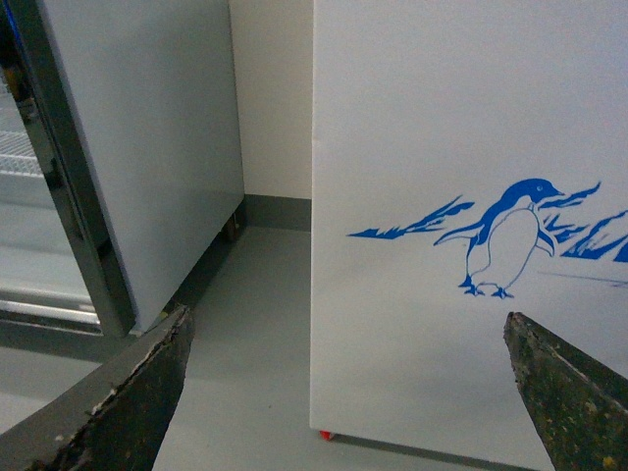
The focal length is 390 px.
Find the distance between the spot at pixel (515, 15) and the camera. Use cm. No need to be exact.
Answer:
25 centimetres
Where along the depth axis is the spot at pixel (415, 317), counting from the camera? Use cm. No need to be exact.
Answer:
40 centimetres
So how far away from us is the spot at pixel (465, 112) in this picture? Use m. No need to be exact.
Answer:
0.29 metres
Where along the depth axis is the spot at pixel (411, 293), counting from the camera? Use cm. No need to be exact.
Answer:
39 centimetres
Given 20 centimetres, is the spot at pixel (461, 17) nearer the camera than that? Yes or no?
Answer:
No
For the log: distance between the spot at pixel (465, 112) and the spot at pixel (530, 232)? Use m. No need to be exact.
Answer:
0.12 metres
